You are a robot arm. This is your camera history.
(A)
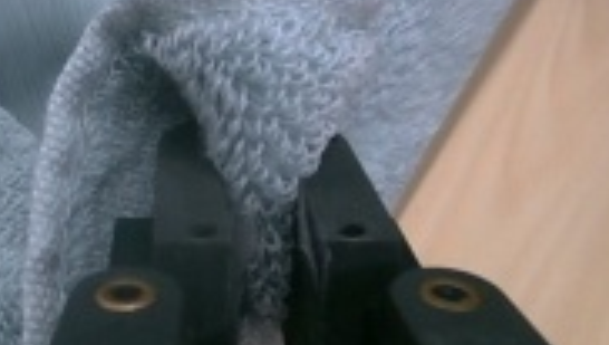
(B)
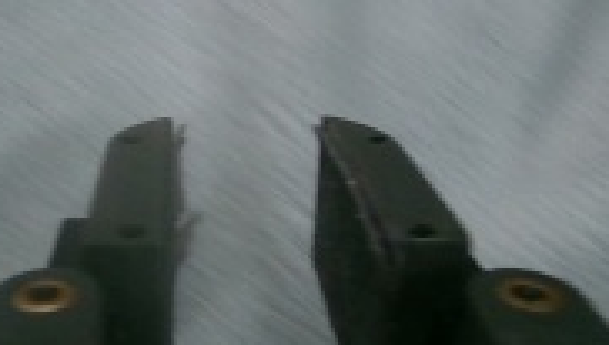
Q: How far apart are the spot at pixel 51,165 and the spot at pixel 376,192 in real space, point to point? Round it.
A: About 8 cm.
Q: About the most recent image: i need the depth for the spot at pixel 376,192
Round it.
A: About 9 cm.
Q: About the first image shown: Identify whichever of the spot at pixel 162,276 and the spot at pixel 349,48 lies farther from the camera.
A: The spot at pixel 349,48.
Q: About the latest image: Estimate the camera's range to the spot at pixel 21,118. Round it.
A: About 15 cm.
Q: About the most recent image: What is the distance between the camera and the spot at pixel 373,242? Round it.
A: About 8 cm.
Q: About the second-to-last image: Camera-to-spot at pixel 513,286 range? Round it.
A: About 20 cm.
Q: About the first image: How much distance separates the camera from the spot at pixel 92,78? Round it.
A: About 11 cm.
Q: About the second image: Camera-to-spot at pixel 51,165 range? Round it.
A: About 15 cm.
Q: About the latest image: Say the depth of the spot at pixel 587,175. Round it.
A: About 19 cm.
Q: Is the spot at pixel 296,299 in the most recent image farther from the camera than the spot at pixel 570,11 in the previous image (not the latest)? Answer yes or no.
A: No.
